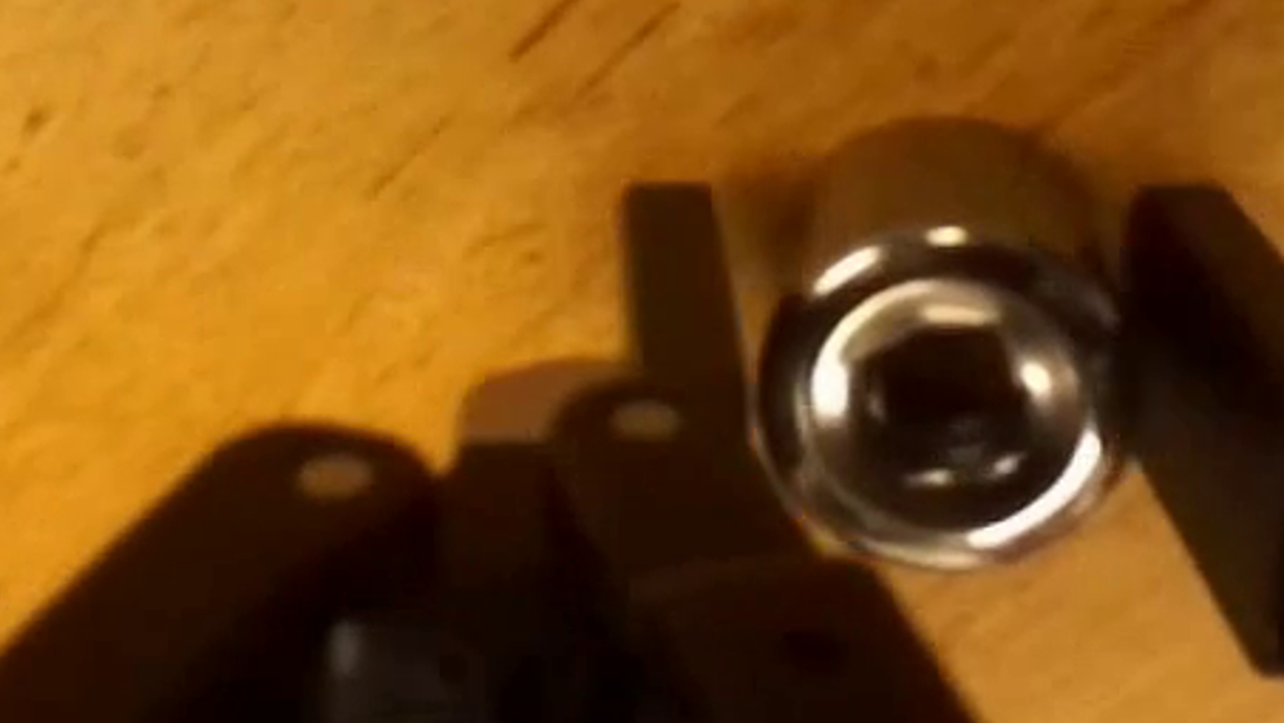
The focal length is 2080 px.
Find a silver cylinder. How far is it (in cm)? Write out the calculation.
Position in the image: (933, 409)
Opposite edges: (938, 120), (938, 565)
Span in pixels = 565 − 120 = 445 px
True span ≈ 3.5 cm
Distance = focal length × true span ÷ span in pixels = 2080 × 3.5 ÷ 445 = 16.4 cm
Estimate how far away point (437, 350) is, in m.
0.18
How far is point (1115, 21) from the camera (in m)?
0.17
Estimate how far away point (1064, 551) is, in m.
0.18
